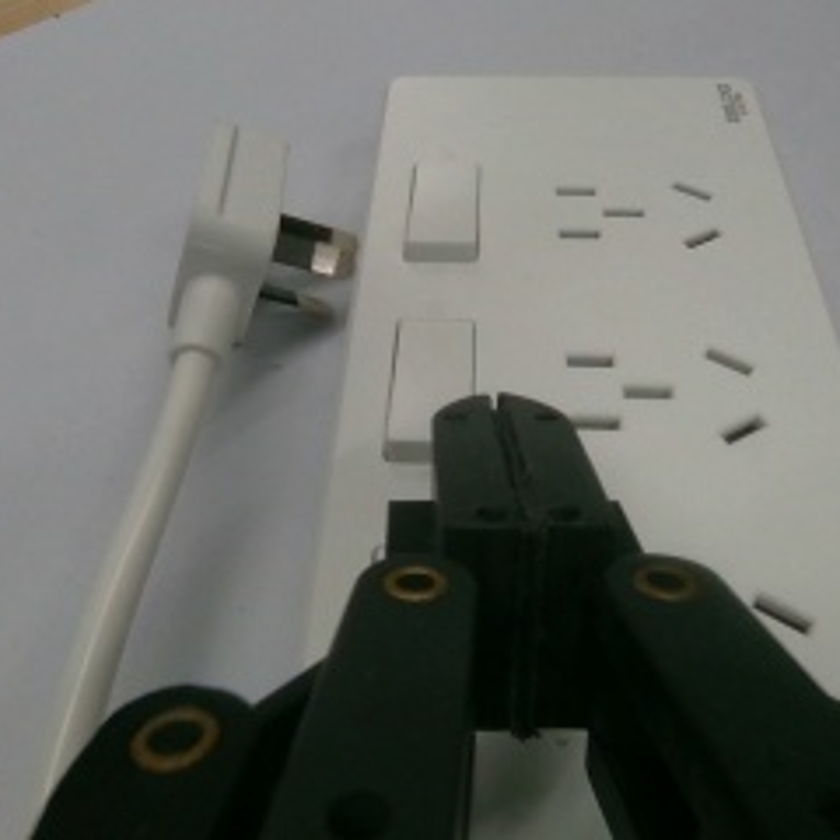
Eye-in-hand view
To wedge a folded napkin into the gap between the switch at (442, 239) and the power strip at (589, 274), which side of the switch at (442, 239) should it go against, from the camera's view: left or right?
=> right
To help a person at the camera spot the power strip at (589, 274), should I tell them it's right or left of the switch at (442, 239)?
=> right
